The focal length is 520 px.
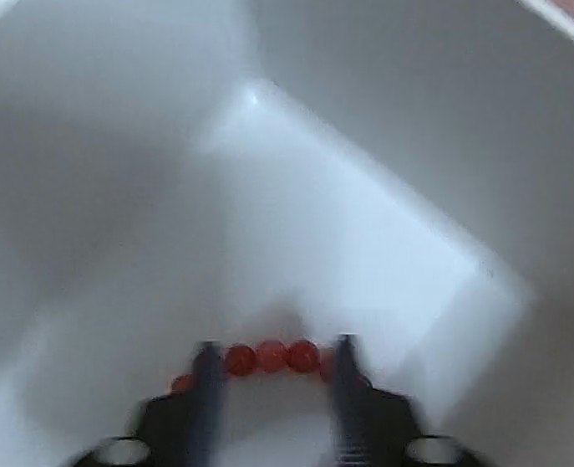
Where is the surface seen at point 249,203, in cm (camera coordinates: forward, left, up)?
(16.7, 1.2, 1.0)

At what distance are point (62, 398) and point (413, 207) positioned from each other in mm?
133

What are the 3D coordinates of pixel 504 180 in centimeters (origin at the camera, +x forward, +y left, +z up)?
(11.7, -5.3, 1.3)

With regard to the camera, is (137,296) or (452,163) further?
(137,296)

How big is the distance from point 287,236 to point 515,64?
0.317 ft

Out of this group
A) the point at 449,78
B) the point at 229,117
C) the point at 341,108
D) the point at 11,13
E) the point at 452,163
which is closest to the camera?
the point at 11,13

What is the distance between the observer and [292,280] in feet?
0.526

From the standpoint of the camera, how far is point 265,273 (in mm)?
161

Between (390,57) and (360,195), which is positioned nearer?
(390,57)

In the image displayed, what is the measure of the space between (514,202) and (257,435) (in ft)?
0.327

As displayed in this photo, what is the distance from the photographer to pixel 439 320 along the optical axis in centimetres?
15.5

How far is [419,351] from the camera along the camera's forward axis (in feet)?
0.502

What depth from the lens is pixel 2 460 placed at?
14.9 cm

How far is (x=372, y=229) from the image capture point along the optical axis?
0.534 feet

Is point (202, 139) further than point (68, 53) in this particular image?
Yes

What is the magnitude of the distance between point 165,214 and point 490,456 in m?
0.131

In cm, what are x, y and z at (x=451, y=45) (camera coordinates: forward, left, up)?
(9.1, -3.2, 3.6)

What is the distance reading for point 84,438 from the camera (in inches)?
5.94

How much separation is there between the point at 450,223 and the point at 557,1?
105mm

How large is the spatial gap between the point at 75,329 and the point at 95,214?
0.042 m

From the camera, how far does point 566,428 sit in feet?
0.400

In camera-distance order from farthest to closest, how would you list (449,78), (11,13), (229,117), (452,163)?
(229,117) > (452,163) > (449,78) > (11,13)

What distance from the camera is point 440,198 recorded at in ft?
0.497
